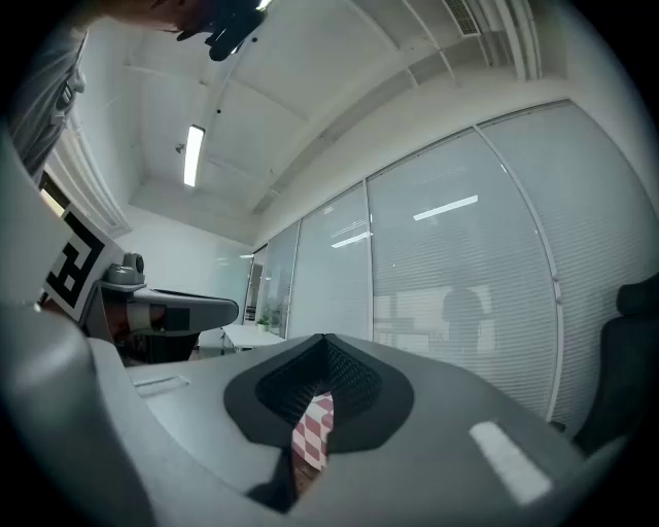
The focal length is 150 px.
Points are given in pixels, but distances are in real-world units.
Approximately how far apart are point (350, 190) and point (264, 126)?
1673 mm

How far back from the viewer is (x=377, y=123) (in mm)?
1422

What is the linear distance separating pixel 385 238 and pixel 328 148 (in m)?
1.856

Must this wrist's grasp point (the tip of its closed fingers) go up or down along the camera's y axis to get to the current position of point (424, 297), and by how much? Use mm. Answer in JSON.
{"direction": "down", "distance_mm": 164}

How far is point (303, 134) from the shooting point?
1.777 m

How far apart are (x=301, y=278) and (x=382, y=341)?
1111 mm

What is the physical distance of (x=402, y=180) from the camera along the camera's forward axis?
108.2cm

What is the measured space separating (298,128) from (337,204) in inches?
54.62

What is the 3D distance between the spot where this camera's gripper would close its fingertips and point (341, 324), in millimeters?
1173

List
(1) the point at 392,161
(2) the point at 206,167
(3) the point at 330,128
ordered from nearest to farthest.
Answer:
(1) the point at 392,161 < (3) the point at 330,128 < (2) the point at 206,167

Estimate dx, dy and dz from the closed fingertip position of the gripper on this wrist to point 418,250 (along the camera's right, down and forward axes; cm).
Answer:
(56.6, -11.3, 78.4)

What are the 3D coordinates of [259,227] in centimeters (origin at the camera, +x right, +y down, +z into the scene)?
(-166.0, -77.9, 354.0)

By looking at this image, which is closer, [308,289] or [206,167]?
[308,289]

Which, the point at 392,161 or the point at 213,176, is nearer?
the point at 392,161

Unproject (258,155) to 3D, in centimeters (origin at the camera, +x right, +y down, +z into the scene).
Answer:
(-116.3, -174.0, 218.4)

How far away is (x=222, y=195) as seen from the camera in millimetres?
3028

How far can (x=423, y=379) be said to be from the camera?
55mm

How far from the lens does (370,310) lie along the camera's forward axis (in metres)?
1.025

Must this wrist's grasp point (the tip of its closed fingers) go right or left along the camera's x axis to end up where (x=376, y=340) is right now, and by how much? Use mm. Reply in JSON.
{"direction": "right", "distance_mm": 322}

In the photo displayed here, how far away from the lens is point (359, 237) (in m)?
1.268

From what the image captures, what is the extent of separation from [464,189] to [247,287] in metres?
3.771

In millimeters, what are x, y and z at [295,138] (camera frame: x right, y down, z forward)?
(-492, -1779, 1906)

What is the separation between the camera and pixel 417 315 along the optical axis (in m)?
0.801

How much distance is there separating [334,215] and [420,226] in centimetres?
90.0

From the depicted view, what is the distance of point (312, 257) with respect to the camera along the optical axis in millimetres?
1676

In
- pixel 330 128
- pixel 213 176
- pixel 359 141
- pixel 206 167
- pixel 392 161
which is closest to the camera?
pixel 392 161

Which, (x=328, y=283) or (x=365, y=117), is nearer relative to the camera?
(x=328, y=283)
